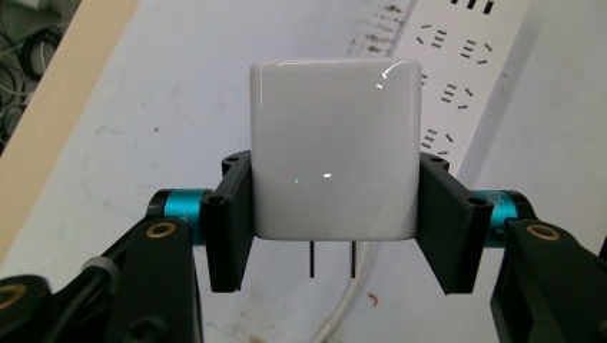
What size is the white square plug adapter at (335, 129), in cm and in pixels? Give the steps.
Actual span ≈ 5.4 cm
Edges: (335, 59), (335, 239)
Span in pixels = 239 - 59 = 180 px
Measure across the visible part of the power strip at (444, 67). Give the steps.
Actual span ≈ 8.6 cm
Edges: (397, 48), (493, 88)
Span in pixels = sqrt((493 - 397)^2 + (88 - 48)^2) = 104 px
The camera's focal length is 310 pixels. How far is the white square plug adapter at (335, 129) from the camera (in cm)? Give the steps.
Depth = focal length * actual span / span in pixels = 310 * 5.4 / 180 = 9.3 cm
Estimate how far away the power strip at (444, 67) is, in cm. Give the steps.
Depth = focal length * actual span / span in pixels = 310 * 8.6 / 104 = 25.6 cm
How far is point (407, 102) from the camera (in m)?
0.09
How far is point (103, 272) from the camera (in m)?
0.07
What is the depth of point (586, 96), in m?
0.27
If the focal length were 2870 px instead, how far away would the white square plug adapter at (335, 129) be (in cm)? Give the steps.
Depth = focal length * actual span / span in pixels = 2870 * 5.4 / 180 = 86.1 cm
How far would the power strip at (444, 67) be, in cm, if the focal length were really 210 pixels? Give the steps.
Depth = focal length * actual span / span in pixels = 210 * 8.6 / 104 = 17.4 cm
